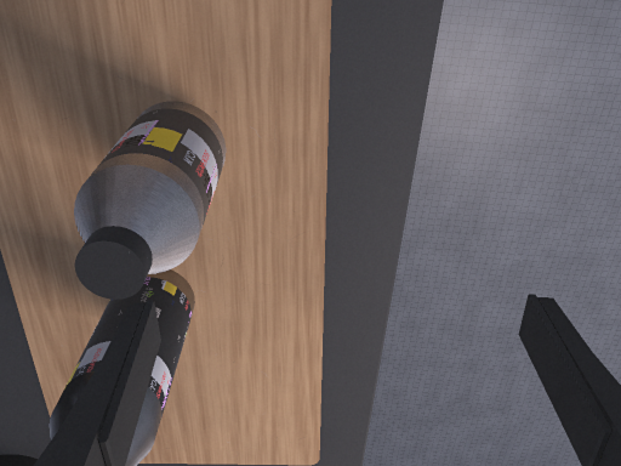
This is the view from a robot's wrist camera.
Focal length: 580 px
**Question:** Right or left: which way to slide the gripper toward the bottle @ (148, 199)?
**Answer:** The answer is left.

**Question:** Which direction, left or right, aligns the end effector with point (288, 426)?
**Answer:** Pretty sure it's left.

**Question:** Is point (0, 112) located on the left relative to the gripper in this image?
**Answer:** Yes.

**Question:** Please tell me how far I should go up or down in the tool frame to center on point (288, 426).
**Answer:** A correction of 0.329 meters down.

**Question:** Find: distance between gripper tips and point (340, 236).
**Answer:** 0.292 meters away.

